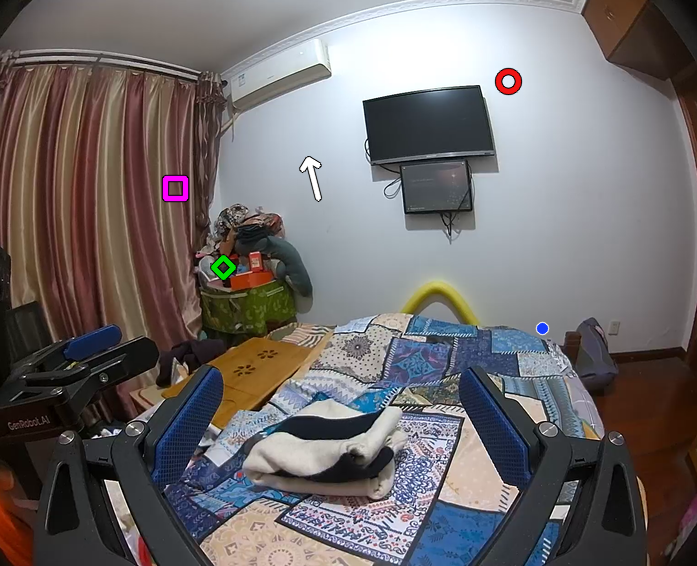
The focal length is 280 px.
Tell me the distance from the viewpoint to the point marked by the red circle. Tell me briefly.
Close to 1.17 m.
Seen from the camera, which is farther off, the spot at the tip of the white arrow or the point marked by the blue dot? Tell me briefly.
My answer is the spot at the tip of the white arrow.
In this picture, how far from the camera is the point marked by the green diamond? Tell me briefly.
Close to 1.89 m.
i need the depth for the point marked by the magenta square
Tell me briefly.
Maybe 1.72 m.
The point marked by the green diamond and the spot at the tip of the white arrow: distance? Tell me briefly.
It comes to 0.97 m.
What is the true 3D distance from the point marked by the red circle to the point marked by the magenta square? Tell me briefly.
They're about 2.35 m apart.
